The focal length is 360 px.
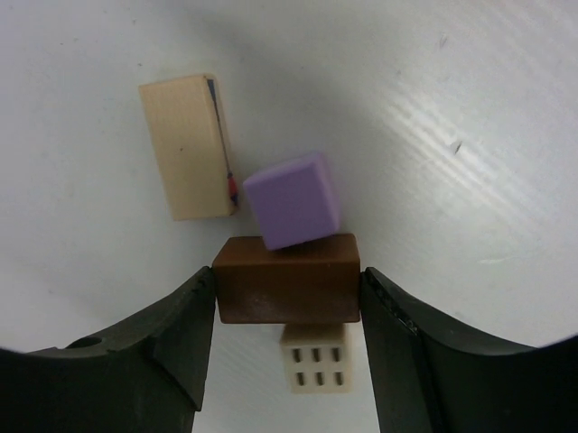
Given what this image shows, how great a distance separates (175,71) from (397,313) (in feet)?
0.434

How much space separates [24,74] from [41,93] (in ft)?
0.034

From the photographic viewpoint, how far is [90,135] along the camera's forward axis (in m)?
0.168

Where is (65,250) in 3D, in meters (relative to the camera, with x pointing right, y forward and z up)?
(-0.124, 0.191, -0.017)

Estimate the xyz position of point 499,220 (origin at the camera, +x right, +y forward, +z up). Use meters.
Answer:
(0.090, 0.153, -0.001)

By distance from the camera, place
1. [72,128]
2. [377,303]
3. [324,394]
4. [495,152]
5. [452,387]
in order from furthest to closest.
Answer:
[324,394] → [72,128] → [495,152] → [377,303] → [452,387]

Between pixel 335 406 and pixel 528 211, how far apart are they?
0.466 ft

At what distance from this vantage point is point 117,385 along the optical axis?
2.46 inches

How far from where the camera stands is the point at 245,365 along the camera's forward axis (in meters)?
0.199

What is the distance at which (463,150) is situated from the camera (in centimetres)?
14.7

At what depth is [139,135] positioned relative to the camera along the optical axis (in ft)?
0.539

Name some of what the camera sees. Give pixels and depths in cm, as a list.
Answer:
- purple cube [293,200]: 13.3 cm
- long light tan block [185,149]: 14.9 cm
- dark brown block [287,284]: 14.0 cm

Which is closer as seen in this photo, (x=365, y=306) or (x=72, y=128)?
(x=365, y=306)

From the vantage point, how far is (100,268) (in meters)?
0.192

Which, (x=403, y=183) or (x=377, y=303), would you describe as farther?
(x=403, y=183)

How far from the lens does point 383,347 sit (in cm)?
11.0

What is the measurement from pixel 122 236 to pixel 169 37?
0.100 metres

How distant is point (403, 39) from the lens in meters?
0.137
